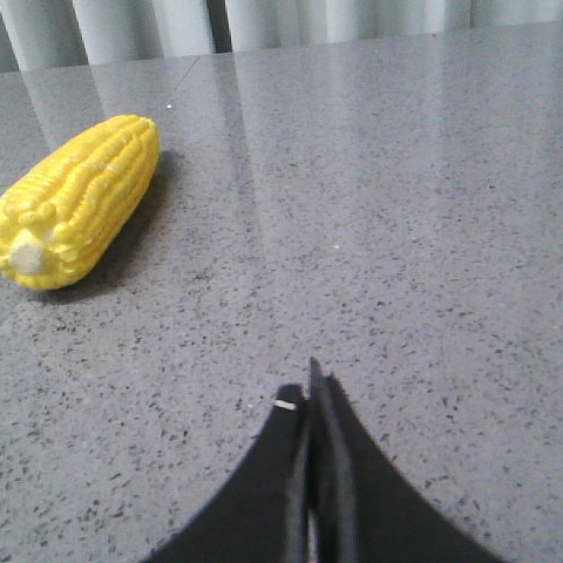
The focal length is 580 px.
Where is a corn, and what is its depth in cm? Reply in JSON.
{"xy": [59, 217], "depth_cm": 24.8}
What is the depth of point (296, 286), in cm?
25.8
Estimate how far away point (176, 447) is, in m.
0.19
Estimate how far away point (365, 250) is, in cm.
28.0
